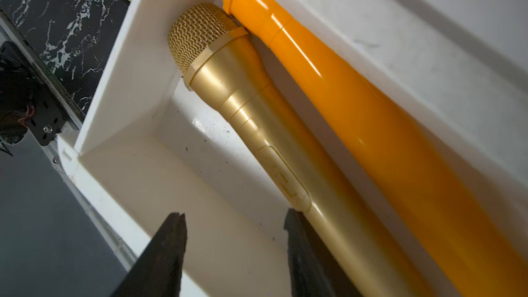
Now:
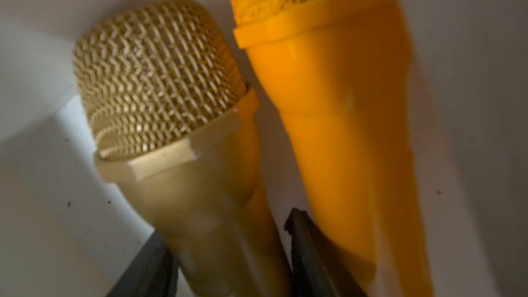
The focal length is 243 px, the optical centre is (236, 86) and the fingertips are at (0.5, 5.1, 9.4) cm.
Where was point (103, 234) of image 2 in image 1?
[206, 163]
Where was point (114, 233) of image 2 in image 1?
[213, 160]
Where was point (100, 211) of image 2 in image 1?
[203, 149]
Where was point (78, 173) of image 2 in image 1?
[186, 129]
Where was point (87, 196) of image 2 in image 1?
[193, 141]
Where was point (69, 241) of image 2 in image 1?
[190, 170]
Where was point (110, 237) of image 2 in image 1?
[209, 164]
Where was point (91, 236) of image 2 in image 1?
[200, 166]
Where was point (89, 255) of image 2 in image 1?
[201, 178]
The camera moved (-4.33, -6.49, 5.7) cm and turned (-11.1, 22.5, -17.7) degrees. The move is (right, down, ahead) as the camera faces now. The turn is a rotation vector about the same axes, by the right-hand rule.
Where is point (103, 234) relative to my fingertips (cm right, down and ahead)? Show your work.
In image 1: (206, 163)
Lens distortion: small
Without the rotation = (206, 163) rotated by (11.1, -22.5, 17.7) degrees = (85, 92)
Parallax in y = 92 - 234 = -142 px
Pixels from centre = 92 - 86 = 6 px
Depth = (focal length * move down - pixels from centre * move ahead) / parallax = (243 * (-6.49) - 6 * 5.7) / (-142) = (-1577.07 - 34.2) / (-142) = -1611.27 / (-142) = 11.3 cm
Right of the camera ≈ -6.2 cm
Down from the camera ≈ 6.4 cm
Offset = (right, down, depth) - fingertips = (-6.2, 6.4, 11.3) - (0.5, 5.1, 9.4) = (-6.7, 1.3, 1.9) cm
Between the fingers? no
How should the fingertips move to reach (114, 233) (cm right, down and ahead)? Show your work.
In image 1: (213, 160)
Lens distortion: small
Without the rotation = (213, 160) rotated by (11.1, -22.5, 17.7) degrees = (94, 90)
Parallax in y = 90 - 233 = -143 px
Pixels from centre = 90 - 86 = 4 px
Depth = (focal length * move down - pixels from centre * move ahead) / parallax = (243 * (-6.49) - 4 * 5.7) / (-143) = (-1577.07 - 22.8) / (-143) = -1599.87 / (-143) = 11.2 cm
Right of the camera ≈ -5.6 cm
Down from the camera ≈ 6.3 cm
Offset = (right, down, depth) - fingertips = (-5.6, 6.3, 11.2) - (0.5, 5.1, 9.4) = (-6.1, 1.2, 1.8) cm
Between the fingers? no
